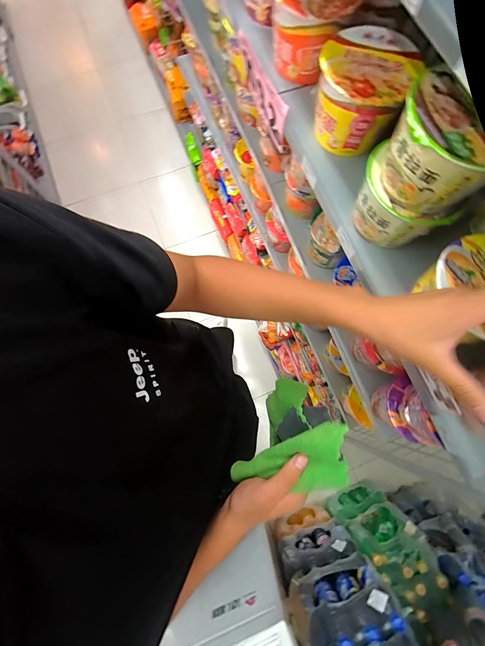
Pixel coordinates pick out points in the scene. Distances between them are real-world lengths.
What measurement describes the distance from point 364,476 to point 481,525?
47.2cm

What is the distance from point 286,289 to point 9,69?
8.945 feet

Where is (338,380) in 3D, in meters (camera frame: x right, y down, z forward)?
(0.302, 0.179, 0.892)

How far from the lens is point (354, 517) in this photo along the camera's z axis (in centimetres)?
116.4

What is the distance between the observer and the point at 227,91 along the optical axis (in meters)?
0.88

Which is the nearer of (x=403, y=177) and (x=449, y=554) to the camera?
(x=403, y=177)

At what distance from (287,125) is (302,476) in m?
0.56

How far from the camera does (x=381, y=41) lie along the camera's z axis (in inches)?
16.52

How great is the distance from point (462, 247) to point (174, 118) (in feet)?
6.38

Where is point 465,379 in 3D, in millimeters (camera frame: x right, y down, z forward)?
(197, 50, 251)

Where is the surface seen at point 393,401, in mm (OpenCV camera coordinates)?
(298, 156, 563)

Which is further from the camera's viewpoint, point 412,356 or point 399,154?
point 399,154

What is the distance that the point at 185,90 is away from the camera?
5.168ft

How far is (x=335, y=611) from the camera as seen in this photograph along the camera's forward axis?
0.74m

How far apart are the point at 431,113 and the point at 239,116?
0.65 metres

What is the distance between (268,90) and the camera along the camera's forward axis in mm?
527

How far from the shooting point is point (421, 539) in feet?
3.11

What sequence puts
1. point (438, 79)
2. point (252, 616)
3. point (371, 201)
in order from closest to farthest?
point (438, 79)
point (371, 201)
point (252, 616)

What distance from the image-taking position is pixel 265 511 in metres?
0.32

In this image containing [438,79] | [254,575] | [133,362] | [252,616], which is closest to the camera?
[133,362]

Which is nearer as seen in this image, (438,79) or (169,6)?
(438,79)

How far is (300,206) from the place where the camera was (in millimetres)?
728

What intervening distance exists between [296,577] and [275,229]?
3.601 feet
